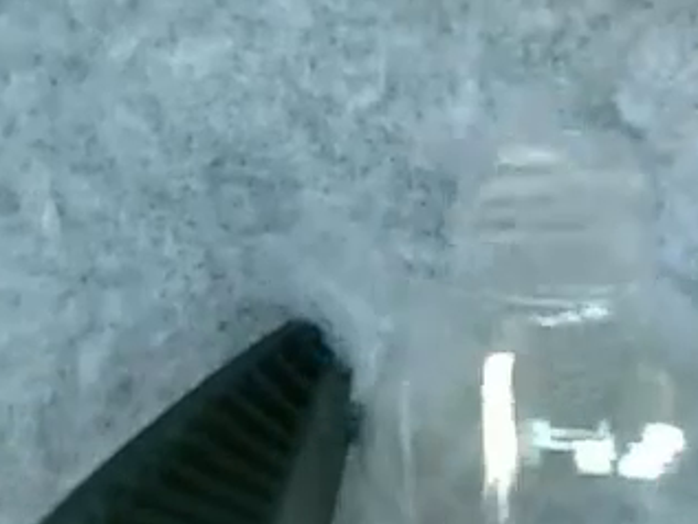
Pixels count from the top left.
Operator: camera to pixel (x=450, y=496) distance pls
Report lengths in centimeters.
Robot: It's 12.4 cm away.
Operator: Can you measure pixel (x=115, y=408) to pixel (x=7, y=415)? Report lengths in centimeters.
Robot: approx 1.3 cm
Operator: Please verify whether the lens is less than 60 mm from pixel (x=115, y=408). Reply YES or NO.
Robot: NO
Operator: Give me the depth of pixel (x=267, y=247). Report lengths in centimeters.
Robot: It's 11.8 cm away.
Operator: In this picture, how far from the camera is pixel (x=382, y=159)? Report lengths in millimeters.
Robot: Close to 115 mm.
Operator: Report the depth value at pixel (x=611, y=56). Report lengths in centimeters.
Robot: It's roughly 11.1 cm from the lens.
